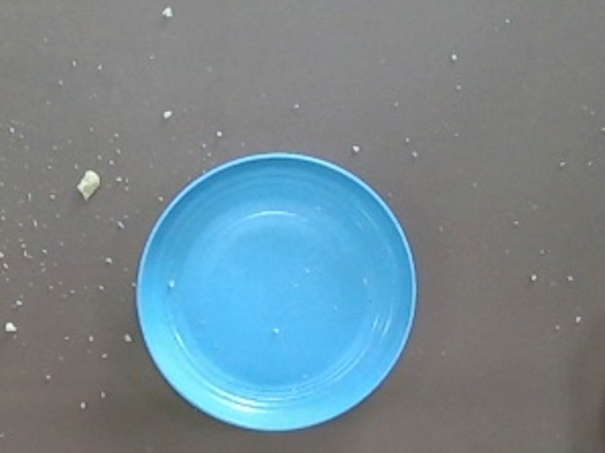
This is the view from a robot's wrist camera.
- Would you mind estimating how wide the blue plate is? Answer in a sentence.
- The real-world width of the blue plate is close to 0.197 meters.
